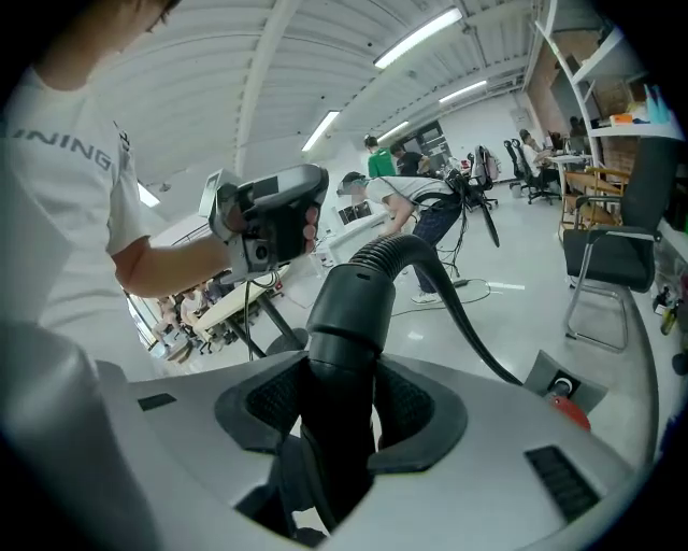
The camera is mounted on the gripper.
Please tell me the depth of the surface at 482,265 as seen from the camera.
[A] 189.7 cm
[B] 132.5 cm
B
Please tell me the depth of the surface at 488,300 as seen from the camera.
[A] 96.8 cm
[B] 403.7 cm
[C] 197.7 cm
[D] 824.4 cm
A
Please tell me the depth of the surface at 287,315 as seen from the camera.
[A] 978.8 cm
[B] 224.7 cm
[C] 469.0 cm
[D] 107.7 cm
B
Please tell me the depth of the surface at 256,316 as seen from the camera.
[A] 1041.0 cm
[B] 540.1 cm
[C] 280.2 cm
C
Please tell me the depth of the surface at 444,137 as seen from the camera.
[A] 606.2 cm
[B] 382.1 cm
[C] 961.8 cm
B
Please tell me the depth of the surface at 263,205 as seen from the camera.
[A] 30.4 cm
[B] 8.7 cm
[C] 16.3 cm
C
